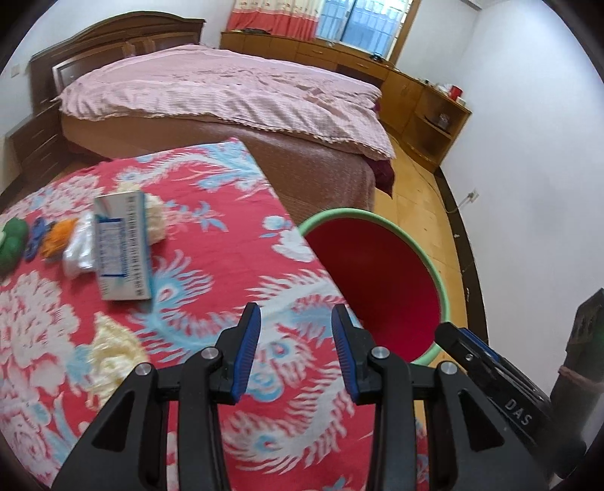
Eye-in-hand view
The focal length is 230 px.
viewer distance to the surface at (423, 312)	12 inches
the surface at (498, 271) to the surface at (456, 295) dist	11 inches
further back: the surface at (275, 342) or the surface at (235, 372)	the surface at (275, 342)
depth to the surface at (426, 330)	11 inches
